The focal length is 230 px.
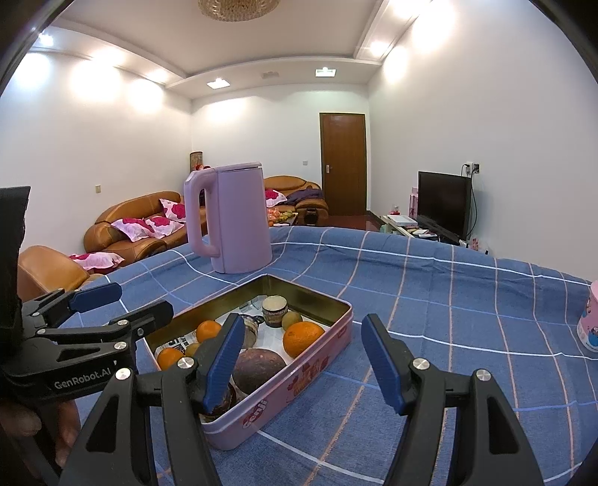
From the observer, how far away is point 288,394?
17.5cm

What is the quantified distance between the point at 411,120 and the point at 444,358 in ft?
9.043

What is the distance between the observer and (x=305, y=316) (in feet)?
0.977

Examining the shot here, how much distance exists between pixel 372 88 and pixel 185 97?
142.77 inches

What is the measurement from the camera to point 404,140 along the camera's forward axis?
2.411 m

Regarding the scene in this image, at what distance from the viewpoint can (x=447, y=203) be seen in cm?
145.5

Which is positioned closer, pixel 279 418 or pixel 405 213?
pixel 279 418

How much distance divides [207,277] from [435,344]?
15.91 inches

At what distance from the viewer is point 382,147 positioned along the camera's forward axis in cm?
326.7

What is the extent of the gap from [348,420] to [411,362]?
12.7cm

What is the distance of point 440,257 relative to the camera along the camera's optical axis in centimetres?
35.4

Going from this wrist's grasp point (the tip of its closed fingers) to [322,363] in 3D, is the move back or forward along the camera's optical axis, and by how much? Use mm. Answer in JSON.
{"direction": "forward", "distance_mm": 80}

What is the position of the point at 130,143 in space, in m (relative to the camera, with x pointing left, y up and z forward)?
(2.381, 1.585, 2.231)

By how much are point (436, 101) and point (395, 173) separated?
142.0cm

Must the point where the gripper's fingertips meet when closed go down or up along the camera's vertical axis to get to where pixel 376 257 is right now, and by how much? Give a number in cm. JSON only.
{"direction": "up", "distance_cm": 3.6}

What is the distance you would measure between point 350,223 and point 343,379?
387.4 cm

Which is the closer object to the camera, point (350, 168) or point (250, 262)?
point (250, 262)

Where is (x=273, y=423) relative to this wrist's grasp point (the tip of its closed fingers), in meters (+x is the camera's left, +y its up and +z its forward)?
(0.025, -0.107, 0.031)

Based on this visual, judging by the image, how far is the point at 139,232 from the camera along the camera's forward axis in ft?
6.108

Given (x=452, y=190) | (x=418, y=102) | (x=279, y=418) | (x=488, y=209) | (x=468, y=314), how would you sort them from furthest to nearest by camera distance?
(x=418, y=102) > (x=452, y=190) > (x=488, y=209) > (x=468, y=314) > (x=279, y=418)

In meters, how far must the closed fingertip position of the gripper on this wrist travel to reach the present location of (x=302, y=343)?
0.099

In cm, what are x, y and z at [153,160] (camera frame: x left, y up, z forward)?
(232.7, 152.5, 283.7)

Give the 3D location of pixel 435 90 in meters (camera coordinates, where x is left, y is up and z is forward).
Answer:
(-1.242, 1.547, 1.433)

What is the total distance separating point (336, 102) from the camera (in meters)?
3.635

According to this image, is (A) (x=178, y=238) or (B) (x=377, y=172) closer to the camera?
(A) (x=178, y=238)

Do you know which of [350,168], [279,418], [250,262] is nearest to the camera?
[279,418]

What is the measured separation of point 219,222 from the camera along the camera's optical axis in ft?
1.355
